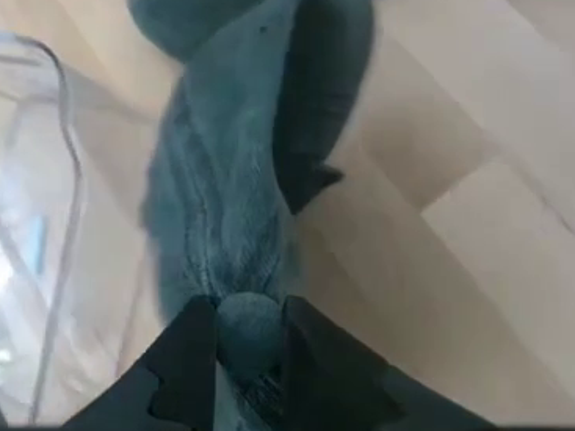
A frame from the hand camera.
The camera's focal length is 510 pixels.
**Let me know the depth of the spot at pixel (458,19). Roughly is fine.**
27 cm from the camera.

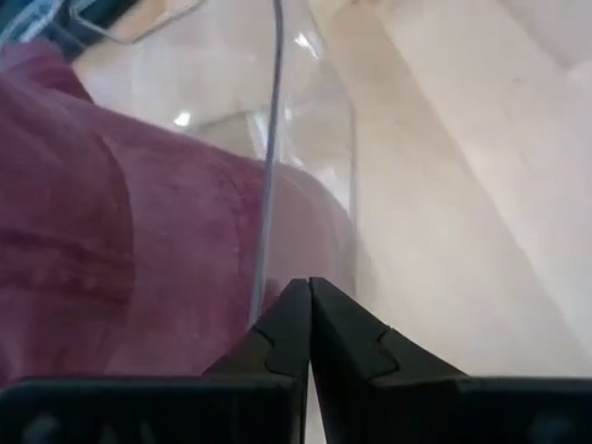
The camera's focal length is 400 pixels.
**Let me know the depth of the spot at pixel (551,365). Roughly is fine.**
13 cm from the camera.

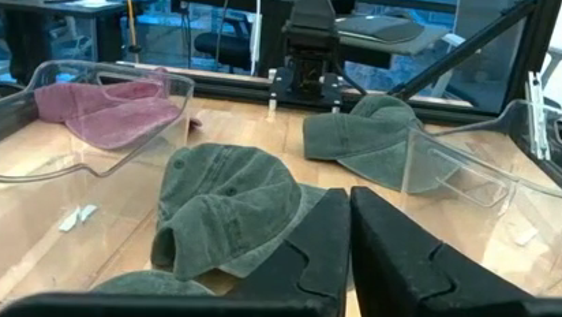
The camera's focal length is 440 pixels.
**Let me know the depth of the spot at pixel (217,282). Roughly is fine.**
33 cm from the camera.

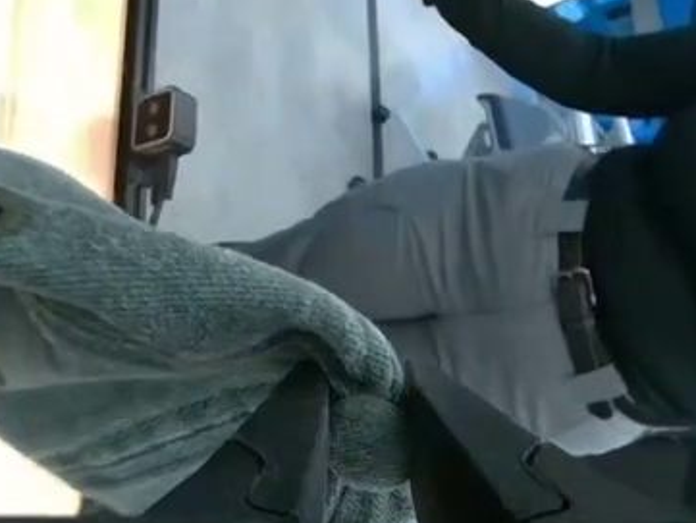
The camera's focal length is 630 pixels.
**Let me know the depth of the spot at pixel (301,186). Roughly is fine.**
189 cm from the camera.

